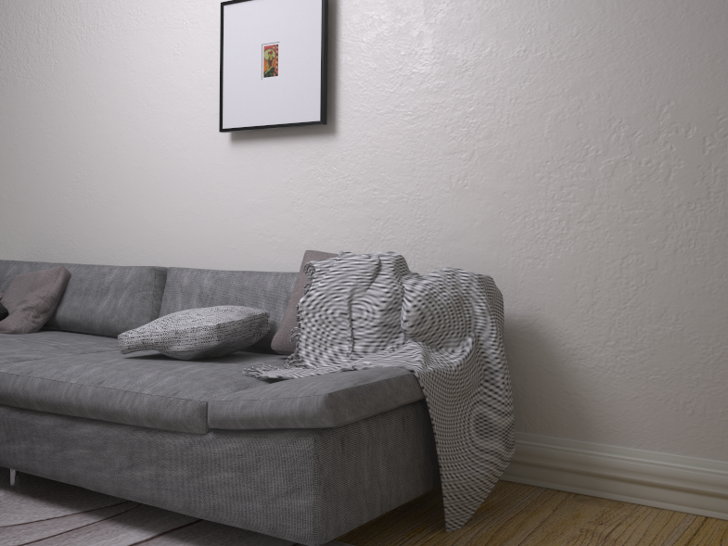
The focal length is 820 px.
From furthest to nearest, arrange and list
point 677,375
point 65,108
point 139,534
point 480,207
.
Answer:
point 65,108
point 480,207
point 677,375
point 139,534

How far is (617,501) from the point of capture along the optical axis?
9.03 ft

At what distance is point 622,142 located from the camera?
2.73 m

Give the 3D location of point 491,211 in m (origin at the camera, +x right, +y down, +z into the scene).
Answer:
(0.47, -0.23, 3.01)

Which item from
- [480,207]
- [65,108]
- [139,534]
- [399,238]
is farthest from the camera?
[65,108]

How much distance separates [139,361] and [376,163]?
1.19 m

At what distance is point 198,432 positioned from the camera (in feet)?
7.42

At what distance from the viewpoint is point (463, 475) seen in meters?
2.49

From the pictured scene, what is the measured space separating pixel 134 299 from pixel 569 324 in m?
1.84

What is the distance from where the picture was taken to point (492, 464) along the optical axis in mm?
2570

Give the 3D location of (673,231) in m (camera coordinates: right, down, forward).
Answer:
(1.01, -0.14, 2.65)

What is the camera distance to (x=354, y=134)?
3.35m

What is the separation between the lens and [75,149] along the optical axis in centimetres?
434

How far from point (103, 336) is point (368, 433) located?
205 cm

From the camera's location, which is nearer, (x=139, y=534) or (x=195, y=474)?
(x=195, y=474)

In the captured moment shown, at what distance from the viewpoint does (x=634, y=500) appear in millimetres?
2727

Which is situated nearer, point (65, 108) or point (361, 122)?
point (361, 122)

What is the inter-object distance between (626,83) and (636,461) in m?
1.26

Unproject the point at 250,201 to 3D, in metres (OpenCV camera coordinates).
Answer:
(-0.50, -0.32, 3.67)

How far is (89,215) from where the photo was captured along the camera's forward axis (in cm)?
429

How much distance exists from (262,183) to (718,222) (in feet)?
6.26

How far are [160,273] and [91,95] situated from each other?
1.28 meters

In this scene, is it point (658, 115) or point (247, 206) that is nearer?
point (658, 115)
